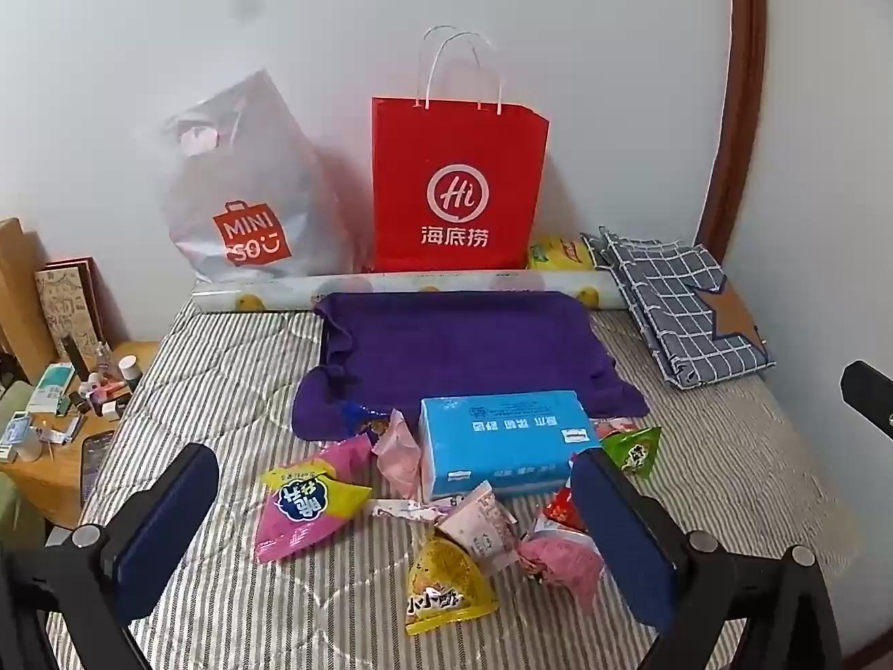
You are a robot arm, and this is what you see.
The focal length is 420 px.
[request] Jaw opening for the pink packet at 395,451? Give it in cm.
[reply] Close to 3.8 cm.
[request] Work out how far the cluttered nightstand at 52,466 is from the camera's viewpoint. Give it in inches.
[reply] Estimated at 19.8 in.
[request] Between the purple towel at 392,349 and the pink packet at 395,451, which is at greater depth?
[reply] Looks like the purple towel.
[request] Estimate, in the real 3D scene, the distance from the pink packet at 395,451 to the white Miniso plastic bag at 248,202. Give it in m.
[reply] I'd say 0.359 m.
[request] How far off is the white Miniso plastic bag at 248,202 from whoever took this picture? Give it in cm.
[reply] That's 49.5 cm.
